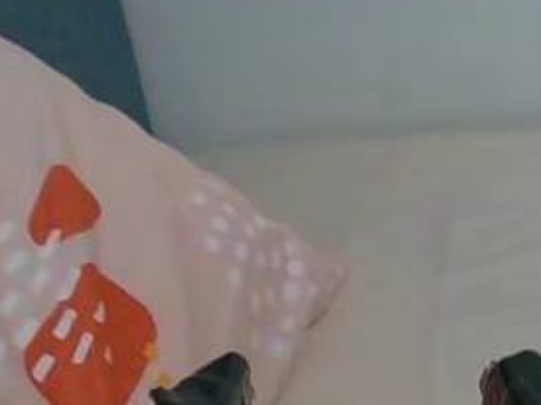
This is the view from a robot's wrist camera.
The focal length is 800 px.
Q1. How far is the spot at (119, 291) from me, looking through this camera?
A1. Roughly 432 mm from the viewpoint.

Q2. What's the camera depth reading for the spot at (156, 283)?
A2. Around 455 mm.

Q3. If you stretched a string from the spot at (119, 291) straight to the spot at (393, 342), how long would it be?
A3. About 212 mm apart.

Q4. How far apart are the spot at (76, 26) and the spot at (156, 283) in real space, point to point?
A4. Roughly 476 mm in a straight line.

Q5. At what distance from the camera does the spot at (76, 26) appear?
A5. That's 852 mm.

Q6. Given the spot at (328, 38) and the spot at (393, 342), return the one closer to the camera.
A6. The closer one is the spot at (393, 342).

